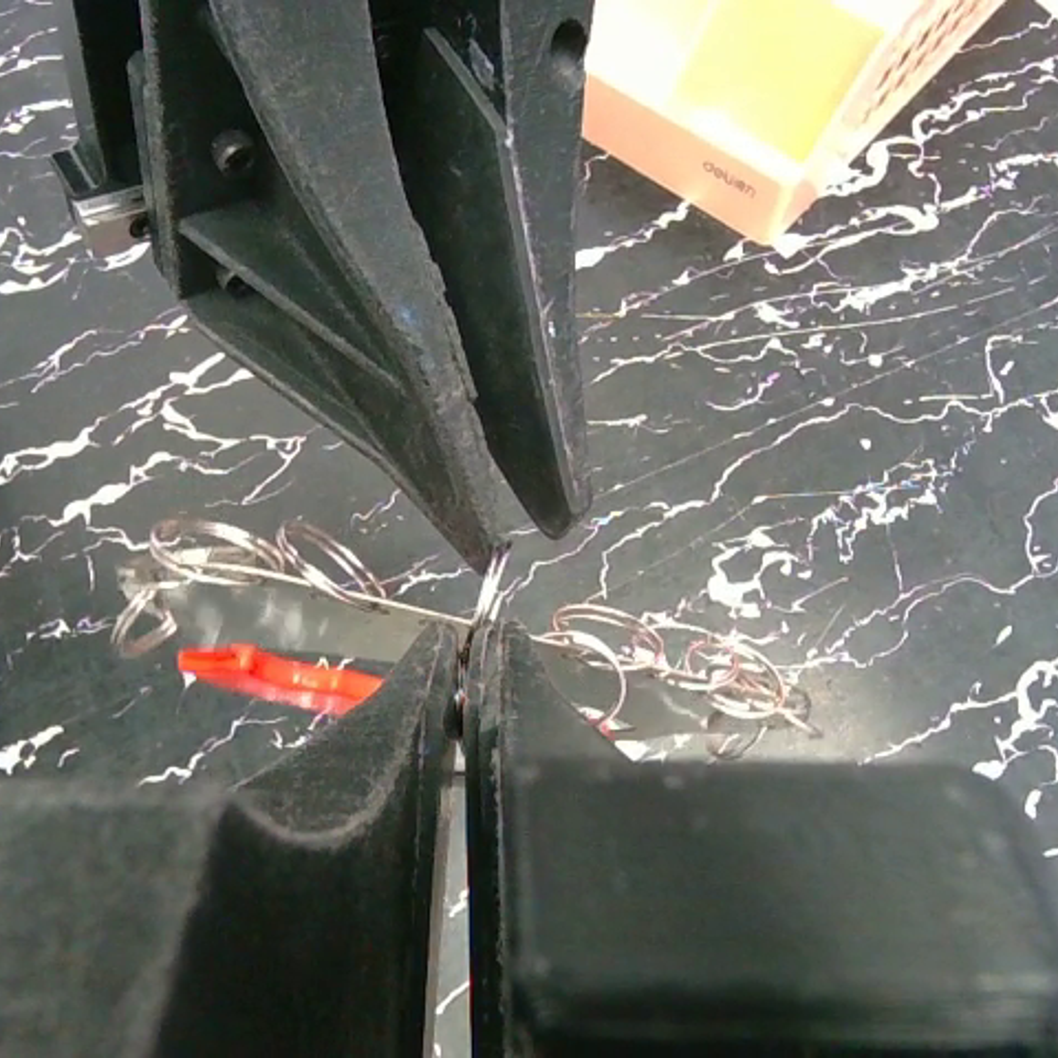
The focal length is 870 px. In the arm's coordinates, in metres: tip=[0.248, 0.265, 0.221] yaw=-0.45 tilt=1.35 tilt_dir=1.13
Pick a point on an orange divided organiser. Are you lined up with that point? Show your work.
Orange divided organiser: at (741, 104)
Going straight down, the gripper lands at: (488, 824)
Offset right in the picture: about 0.134 m
Offset up in the picture: about 0.360 m
Picture right, in the arm's axes = (cos(yaw), sin(yaw)) = (cos(-0.45), sin(-0.45)) = (0.900, -0.435)
Picture up, in the arm's axes = (-sin(yaw), cos(yaw)) = (0.435, 0.900)
Move = offset right * picture right + offset up * picture up = 0.134 * (0.900, -0.435) + 0.360 * (0.435, 0.900) = (0.277, 0.266) m
Target = tip + move = (0.248, 0.265) + (0.277, 0.266) = (0.525, 0.531) m
Distance to move = sqrt(0.277^2 + 0.266^2) = 0.384 m
Lined up (within 0.02 m)? 0.384 >= 0.02, so no
